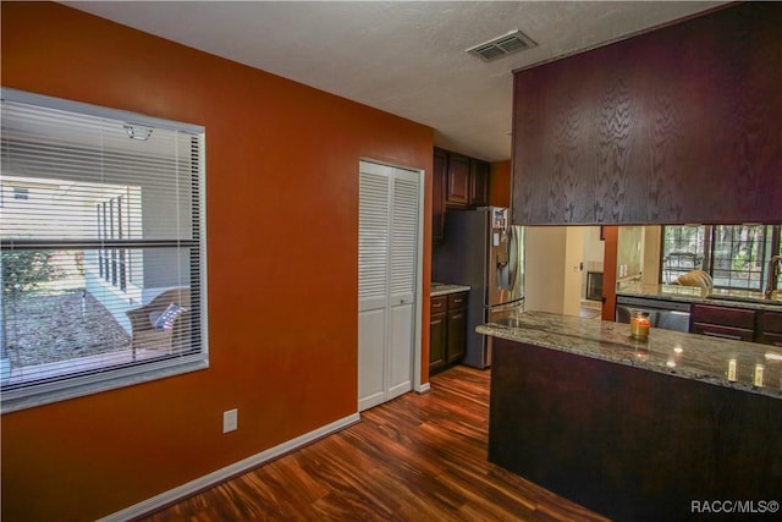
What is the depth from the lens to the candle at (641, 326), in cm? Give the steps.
Opposite edges: (640, 311), (640, 342)
Actual size across the view ≈ 16.6 cm
Apparent size = 342 − 311 = 31 px
Focal length ≈ 390 px
Depth = focal length × actual size ÷ apparent size = 390 × 16.6 ÷ 31 = 208.8 cm
